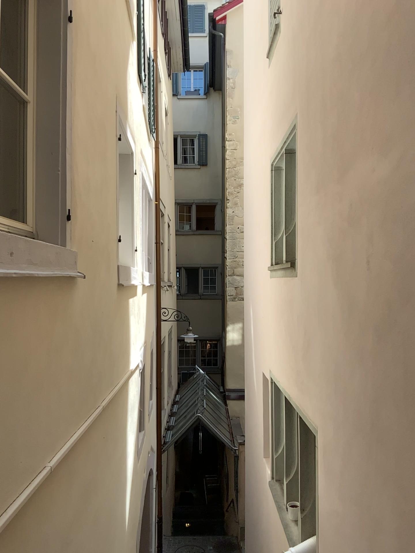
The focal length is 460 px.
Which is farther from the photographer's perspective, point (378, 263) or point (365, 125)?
point (365, 125)

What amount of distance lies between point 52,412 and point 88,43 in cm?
227

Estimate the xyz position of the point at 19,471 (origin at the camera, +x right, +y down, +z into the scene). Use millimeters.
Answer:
(-773, 803, 1884)

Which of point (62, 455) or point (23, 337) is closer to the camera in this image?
point (23, 337)

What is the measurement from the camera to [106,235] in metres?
3.34

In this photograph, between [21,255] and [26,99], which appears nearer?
[21,255]

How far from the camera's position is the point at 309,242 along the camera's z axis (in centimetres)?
369

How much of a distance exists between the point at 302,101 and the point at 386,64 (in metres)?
1.72

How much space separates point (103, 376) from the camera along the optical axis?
134 inches

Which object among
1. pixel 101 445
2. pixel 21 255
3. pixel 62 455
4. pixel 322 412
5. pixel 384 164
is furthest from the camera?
pixel 101 445

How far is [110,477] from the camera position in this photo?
3797mm

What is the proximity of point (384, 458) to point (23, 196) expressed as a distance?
7.51 feet

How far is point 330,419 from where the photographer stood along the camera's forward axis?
307 cm

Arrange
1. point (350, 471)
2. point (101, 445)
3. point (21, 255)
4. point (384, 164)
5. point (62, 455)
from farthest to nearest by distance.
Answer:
1. point (101, 445)
2. point (350, 471)
3. point (62, 455)
4. point (384, 164)
5. point (21, 255)

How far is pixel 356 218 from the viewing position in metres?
2.57

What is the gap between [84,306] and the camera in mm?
2873

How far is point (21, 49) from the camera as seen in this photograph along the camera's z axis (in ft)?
8.14

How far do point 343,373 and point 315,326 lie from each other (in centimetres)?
71

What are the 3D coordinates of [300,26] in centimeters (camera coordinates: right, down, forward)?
(77, -207, 383)

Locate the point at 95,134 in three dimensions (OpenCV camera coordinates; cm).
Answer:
(-76, -94, 308)

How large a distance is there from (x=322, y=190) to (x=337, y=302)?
0.85m

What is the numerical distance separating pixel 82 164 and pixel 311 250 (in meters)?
1.84

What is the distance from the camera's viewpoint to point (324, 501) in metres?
3.27
